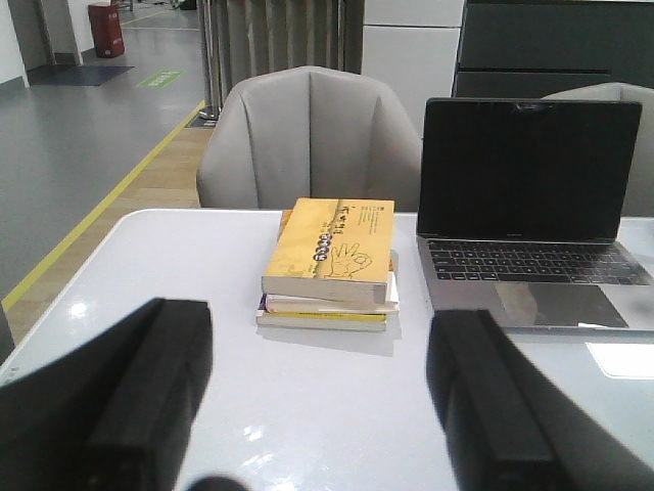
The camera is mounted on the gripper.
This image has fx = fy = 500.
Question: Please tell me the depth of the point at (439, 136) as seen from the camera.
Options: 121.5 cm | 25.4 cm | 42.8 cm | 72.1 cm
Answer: 72.1 cm

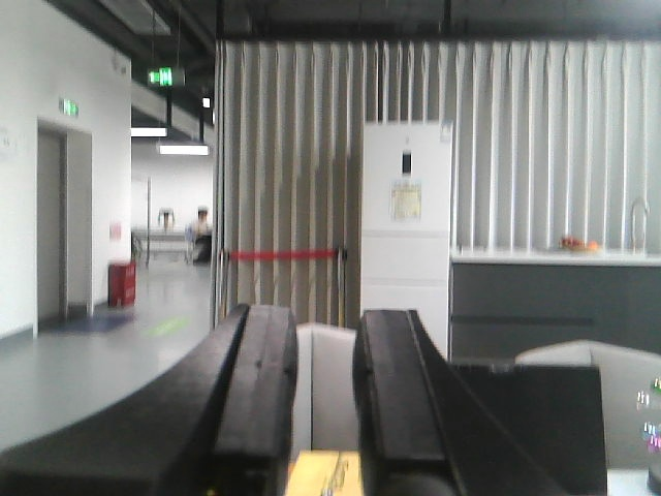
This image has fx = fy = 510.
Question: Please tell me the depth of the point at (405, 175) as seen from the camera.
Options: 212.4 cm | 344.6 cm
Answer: 344.6 cm

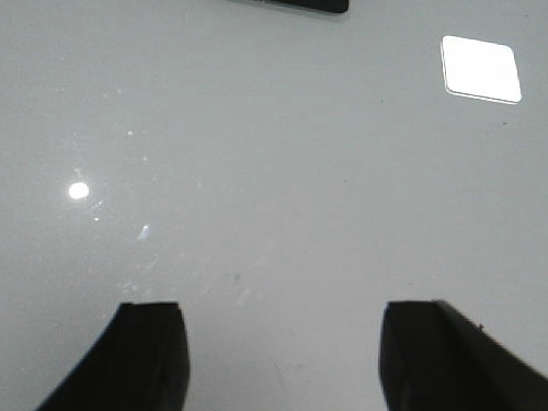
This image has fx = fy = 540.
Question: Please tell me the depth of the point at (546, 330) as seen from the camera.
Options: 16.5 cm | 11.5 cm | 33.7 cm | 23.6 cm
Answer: 33.7 cm

